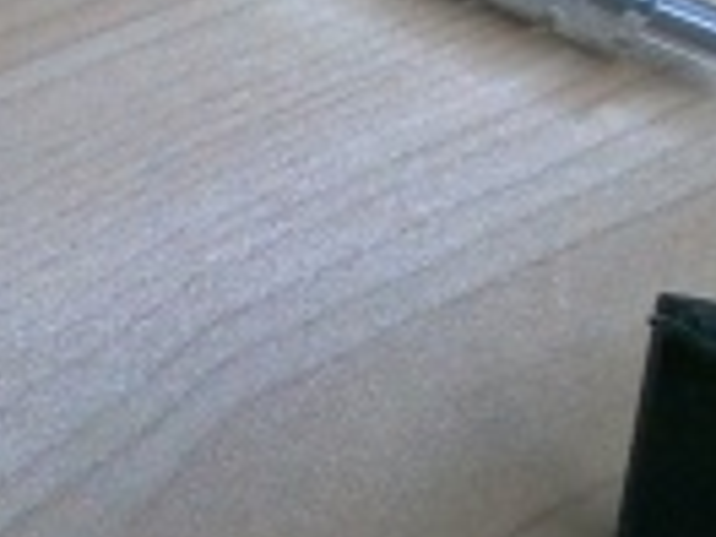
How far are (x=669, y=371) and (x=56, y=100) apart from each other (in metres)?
0.066

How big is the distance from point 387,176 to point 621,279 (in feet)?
0.079

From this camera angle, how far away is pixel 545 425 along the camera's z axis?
0.114 meters

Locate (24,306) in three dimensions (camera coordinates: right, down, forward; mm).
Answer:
(-31, 4, 107)

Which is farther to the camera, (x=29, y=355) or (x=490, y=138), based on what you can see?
(x=490, y=138)

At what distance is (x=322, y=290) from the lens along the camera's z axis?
0.116m

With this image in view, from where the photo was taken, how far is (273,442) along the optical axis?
107 millimetres

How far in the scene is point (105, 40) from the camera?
0.410 feet

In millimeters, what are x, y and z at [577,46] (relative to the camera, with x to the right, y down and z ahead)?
(23, -24, 138)

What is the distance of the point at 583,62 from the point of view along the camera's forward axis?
0.137 meters

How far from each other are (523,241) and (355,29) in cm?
3.0

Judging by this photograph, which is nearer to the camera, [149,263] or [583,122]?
[149,263]

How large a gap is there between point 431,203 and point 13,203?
4.2cm

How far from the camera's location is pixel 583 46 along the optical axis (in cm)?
13.8

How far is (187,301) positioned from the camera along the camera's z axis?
4.39 inches

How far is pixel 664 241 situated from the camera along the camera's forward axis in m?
0.127

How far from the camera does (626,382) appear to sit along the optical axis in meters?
0.118

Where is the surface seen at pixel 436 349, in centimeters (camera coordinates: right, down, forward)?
(0.7, 0.8, 11.5)

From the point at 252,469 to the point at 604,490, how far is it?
3.1cm

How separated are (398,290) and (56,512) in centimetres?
4.0
